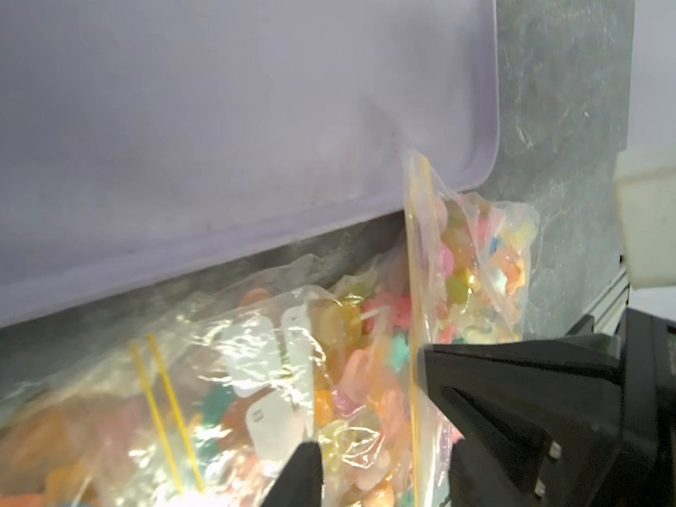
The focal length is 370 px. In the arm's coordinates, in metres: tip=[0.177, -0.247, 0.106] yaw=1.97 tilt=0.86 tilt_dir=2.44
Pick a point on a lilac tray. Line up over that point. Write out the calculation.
Lilac tray: pixel (130, 107)
Spot straight below the gripper: (261, 385)
Gap right in the image ≈ -0.030 m
Gap up in the image ≈ 0.093 m
Image right, in the arm's axes = (cos(yaw), sin(yaw)) = (cos(1.97), sin(1.97)) = (-0.389, 0.921)
Image up, in the arm's axes = (-sin(yaw), cos(yaw)) = (-0.921, -0.389)
Move = gap right * image right + gap up * image up = -0.030 * (-0.389, 0.921) + 0.093 * (-0.921, -0.389) = (-0.074, -0.064) m
New position = tip + move = (0.177, -0.247) + (-0.074, -0.064) = (0.103, -0.311) m
Length of the move = sqrt((-0.074)^2 + (-0.064)^2) = 0.098 m
Lined up already (within 0.02 m)? 0.098 >= 0.02, so no
